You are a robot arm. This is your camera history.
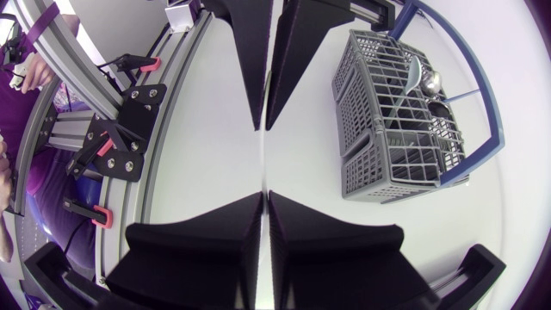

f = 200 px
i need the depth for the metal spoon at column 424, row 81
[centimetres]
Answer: 17.8 cm
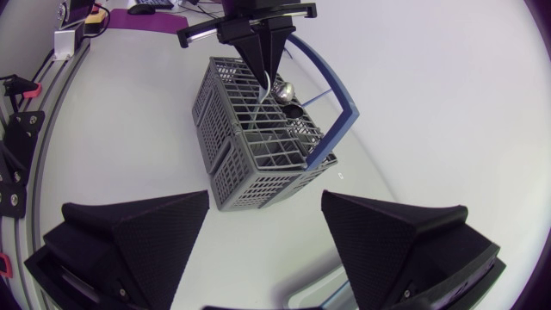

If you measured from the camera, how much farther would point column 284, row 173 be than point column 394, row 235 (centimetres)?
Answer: 15.6 cm
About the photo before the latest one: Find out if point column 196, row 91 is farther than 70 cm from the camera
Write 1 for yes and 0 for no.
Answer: 0
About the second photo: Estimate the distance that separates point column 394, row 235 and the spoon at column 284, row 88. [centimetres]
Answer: 26.6 cm
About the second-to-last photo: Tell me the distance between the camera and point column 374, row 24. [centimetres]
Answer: 10.3 cm
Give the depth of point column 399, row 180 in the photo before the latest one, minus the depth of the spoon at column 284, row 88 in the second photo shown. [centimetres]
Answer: -14.8 cm
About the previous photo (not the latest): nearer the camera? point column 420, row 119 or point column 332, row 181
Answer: point column 420, row 119
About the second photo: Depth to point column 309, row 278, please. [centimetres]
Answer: 25.3 cm
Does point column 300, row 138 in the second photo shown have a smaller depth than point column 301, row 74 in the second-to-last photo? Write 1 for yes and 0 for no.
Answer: 0
